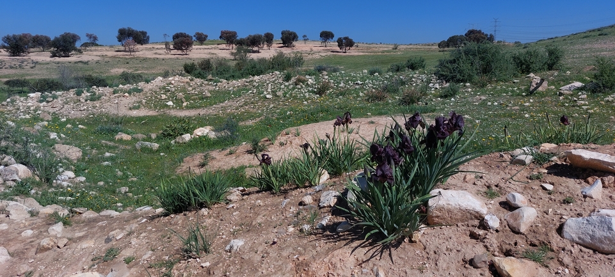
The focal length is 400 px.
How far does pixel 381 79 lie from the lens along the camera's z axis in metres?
16.5

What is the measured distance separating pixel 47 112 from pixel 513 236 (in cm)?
1732

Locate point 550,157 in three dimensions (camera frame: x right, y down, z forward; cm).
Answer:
(229, 18, 378)

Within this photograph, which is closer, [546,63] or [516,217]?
[516,217]

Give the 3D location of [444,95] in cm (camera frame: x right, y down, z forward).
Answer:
(462, -145, 1350)

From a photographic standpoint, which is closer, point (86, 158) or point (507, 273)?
point (507, 273)

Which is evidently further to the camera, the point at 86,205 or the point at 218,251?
the point at 86,205

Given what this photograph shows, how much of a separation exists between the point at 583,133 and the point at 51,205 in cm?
708

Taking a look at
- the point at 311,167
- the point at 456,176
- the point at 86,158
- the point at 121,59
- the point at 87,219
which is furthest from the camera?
the point at 121,59

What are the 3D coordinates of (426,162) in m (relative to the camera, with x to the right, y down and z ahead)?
(0.91, 0.18, 3.07)

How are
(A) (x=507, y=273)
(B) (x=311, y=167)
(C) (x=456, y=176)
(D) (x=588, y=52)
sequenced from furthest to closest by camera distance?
(D) (x=588, y=52) > (B) (x=311, y=167) > (C) (x=456, y=176) > (A) (x=507, y=273)

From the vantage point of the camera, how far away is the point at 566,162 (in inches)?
145

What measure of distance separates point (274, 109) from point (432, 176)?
449 inches

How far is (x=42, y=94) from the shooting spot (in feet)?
59.0

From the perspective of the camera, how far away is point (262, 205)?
426cm

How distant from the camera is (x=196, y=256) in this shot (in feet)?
11.3

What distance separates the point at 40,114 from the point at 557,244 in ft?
55.5

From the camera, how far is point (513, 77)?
47.5 feet

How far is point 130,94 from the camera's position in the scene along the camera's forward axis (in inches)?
688

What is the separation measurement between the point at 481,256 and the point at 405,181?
74cm

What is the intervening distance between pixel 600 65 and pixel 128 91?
1746 cm

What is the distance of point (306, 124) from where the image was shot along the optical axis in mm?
11078

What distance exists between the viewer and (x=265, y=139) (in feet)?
31.2
